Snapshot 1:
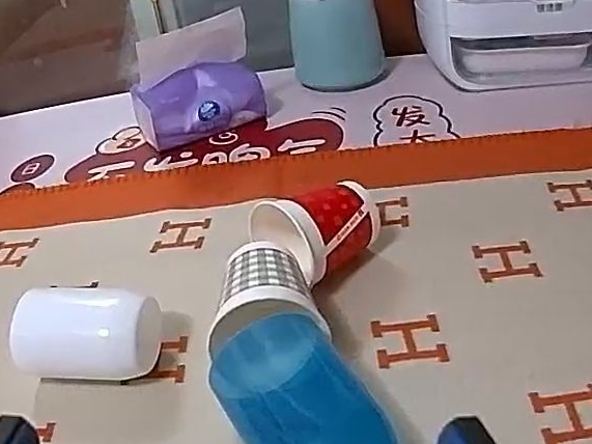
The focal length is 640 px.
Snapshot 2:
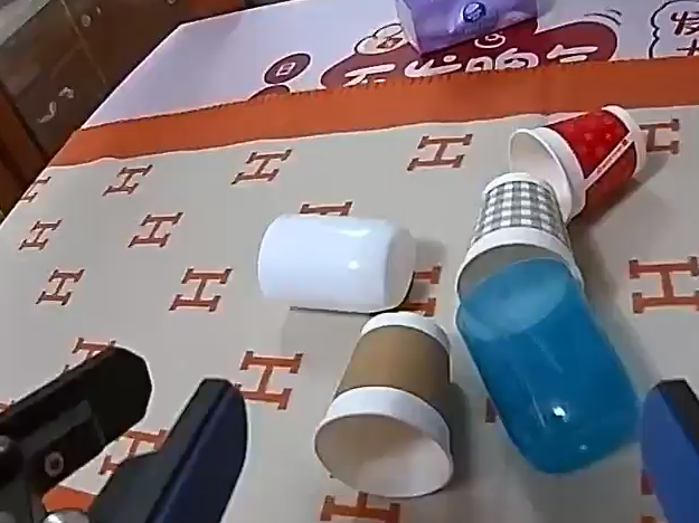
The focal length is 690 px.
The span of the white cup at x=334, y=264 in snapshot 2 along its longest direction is 10.5 cm.
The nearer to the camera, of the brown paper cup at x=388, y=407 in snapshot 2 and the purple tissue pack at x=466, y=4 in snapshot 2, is the brown paper cup.
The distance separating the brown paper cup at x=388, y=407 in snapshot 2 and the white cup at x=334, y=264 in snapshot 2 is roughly 13.7 cm.
